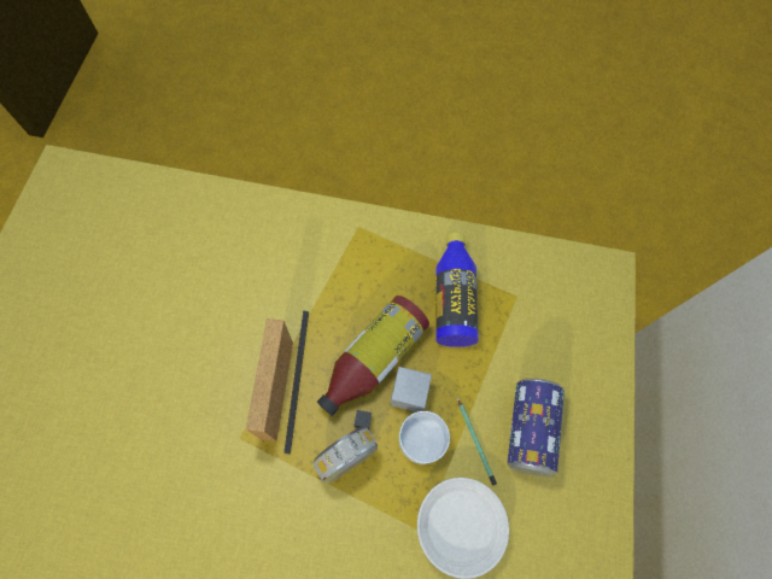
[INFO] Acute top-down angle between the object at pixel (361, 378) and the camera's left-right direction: 50°
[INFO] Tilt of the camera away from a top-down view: 22°
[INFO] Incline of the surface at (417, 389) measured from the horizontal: 0°
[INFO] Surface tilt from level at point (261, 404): 1°
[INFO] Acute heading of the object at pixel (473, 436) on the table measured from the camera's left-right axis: 69°
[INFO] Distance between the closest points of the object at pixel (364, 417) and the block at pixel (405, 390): 3cm
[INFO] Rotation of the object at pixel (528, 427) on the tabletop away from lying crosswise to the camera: 78°
